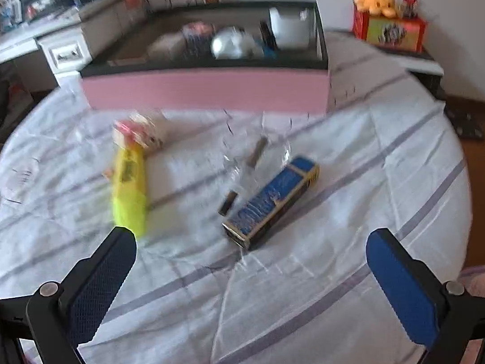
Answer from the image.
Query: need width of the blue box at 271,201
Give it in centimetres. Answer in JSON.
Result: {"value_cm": 2}
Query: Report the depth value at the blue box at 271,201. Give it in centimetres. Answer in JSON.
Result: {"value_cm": 18}
